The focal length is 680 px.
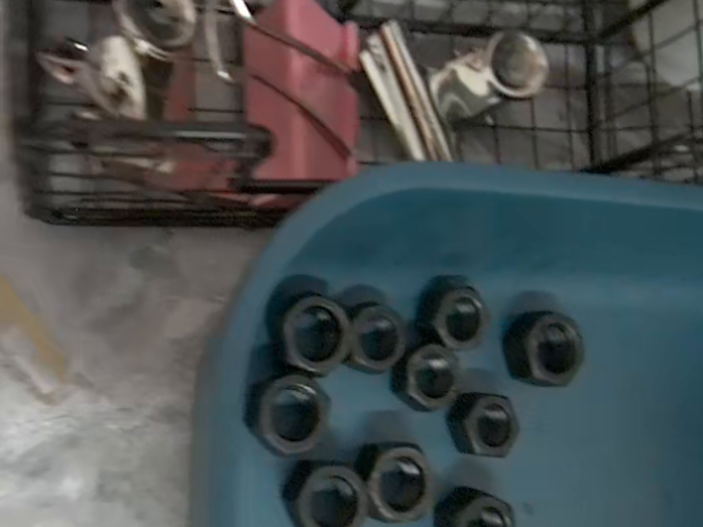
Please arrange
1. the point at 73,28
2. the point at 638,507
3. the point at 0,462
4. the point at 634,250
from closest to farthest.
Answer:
the point at 0,462 → the point at 73,28 → the point at 634,250 → the point at 638,507

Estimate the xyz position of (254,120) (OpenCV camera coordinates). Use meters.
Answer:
(-0.027, -0.035, 0.185)

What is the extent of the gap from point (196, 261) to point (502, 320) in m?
0.100

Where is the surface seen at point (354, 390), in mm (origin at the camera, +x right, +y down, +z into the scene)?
(0, 36, 204)

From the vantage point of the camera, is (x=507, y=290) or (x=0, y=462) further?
(x=507, y=290)

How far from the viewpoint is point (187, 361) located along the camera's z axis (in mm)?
185

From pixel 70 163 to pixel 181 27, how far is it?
0.146 feet

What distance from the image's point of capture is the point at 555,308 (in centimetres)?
23.8

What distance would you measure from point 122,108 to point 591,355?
16.9cm

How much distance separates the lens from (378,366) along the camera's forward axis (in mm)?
199

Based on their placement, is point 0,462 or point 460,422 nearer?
point 0,462

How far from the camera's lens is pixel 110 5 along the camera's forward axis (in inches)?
7.33

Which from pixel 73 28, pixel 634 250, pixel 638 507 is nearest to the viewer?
pixel 73 28

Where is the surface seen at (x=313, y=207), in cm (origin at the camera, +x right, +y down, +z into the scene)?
(-0.8, -1.0, 13.4)

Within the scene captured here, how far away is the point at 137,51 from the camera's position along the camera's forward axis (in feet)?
0.535

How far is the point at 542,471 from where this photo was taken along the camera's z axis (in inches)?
9.08

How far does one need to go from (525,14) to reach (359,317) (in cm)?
11.5

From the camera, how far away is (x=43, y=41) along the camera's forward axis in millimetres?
177

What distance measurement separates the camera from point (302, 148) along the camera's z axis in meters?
0.186

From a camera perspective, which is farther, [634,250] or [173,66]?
[634,250]

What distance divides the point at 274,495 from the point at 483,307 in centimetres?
8.2

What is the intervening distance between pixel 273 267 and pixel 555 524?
5.98 inches

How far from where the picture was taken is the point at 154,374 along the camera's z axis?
181mm
